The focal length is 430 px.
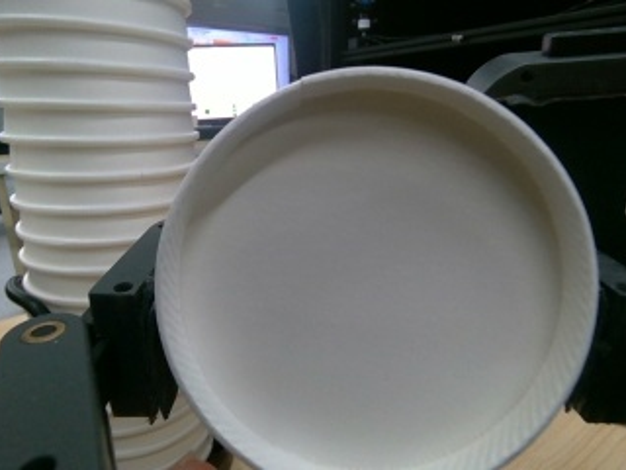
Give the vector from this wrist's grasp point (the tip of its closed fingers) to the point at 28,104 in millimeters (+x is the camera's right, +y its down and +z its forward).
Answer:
(-120, -59, 50)

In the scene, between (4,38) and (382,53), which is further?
(382,53)

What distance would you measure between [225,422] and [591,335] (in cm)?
6.7

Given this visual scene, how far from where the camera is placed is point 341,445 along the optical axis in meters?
0.07

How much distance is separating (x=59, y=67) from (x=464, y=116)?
0.517ft

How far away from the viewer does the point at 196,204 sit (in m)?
0.08

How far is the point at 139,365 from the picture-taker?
7.4cm

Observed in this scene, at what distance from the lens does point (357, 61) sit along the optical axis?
1.49 meters

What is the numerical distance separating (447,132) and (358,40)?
160.1cm

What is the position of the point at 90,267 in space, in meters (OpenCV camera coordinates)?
(-0.096, 0.014, 0.182)

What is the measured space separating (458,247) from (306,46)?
165.5 cm

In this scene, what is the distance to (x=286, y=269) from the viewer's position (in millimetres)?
77

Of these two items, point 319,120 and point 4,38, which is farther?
point 4,38

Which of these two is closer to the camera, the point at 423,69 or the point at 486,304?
the point at 486,304

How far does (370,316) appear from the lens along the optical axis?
0.08 m

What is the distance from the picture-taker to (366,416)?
7.5cm

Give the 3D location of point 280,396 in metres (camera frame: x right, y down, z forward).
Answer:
(-0.006, 0.029, 0.076)

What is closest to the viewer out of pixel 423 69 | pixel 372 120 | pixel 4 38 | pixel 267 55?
pixel 372 120

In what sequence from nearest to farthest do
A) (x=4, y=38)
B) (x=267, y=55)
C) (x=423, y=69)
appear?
(x=4, y=38) < (x=423, y=69) < (x=267, y=55)

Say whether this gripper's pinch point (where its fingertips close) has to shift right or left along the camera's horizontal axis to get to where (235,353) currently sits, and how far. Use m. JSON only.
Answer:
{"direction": "left", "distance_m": 0.022}

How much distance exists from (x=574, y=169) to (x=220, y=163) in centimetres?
120.5

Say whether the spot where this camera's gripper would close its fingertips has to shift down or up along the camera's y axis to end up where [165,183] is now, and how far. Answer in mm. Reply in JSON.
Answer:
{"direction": "up", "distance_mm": 31}

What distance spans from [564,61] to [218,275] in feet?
0.32

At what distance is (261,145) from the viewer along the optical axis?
2.94 inches

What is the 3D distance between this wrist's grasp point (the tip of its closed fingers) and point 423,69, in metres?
1.36

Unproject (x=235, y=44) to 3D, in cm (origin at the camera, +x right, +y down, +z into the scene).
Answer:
(-39.5, -97.5, 215.8)

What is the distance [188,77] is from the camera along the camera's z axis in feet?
0.65
